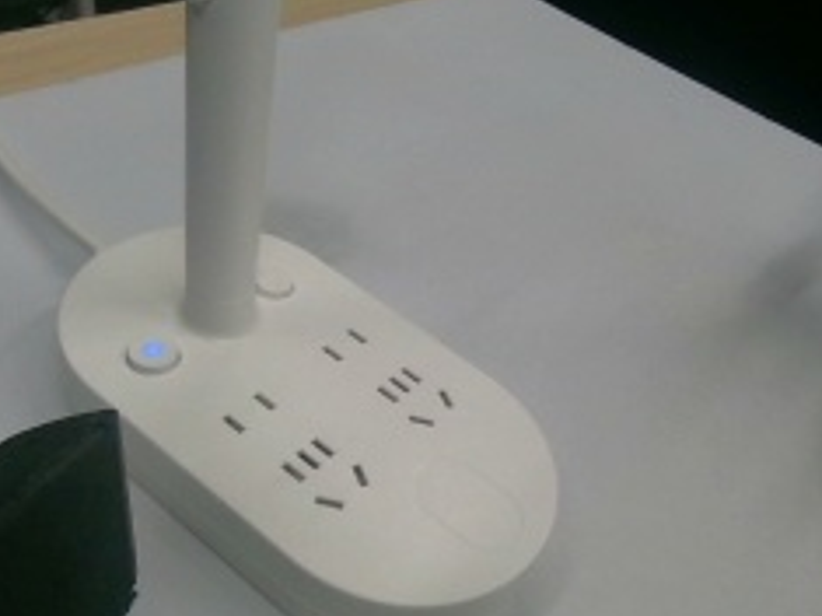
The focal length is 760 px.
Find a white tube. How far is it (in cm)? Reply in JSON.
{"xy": [232, 19], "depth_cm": 17.3}
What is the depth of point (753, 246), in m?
0.43
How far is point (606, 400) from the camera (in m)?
0.31
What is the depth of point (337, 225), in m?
0.35
